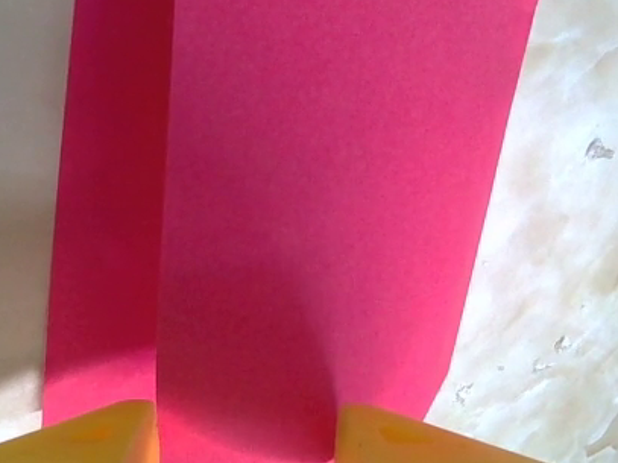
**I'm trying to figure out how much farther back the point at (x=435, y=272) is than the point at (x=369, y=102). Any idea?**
About 0.03 meters.

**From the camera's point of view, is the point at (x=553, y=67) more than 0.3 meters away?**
No.

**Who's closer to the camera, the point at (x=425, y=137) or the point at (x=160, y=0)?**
The point at (x=160, y=0), it seems.

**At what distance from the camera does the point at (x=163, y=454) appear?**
It's about 0.11 meters away.

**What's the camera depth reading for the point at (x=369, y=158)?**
About 0.11 meters from the camera.

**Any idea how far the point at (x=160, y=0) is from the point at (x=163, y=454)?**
Around 0.08 meters, point to point.

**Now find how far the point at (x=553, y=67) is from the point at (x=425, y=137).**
I'd say 0.05 meters.

